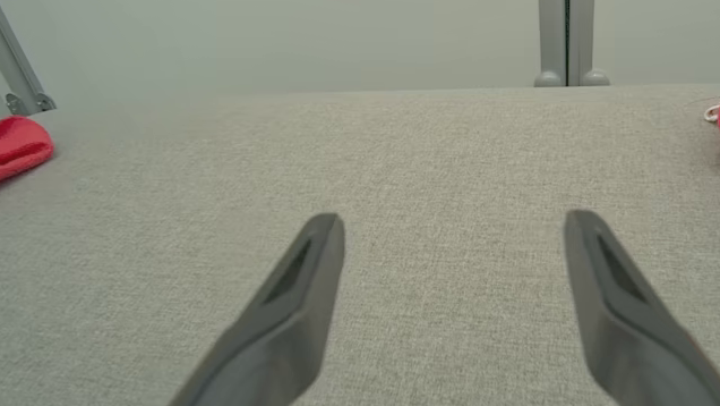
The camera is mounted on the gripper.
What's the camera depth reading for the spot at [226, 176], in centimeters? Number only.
41.0

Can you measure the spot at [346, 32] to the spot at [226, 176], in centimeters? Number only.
52.9

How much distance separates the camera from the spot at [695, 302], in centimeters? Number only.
23.0

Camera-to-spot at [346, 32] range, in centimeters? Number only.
87.2

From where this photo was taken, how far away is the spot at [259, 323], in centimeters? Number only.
8.5

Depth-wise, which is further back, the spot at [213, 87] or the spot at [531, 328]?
spot at [213, 87]

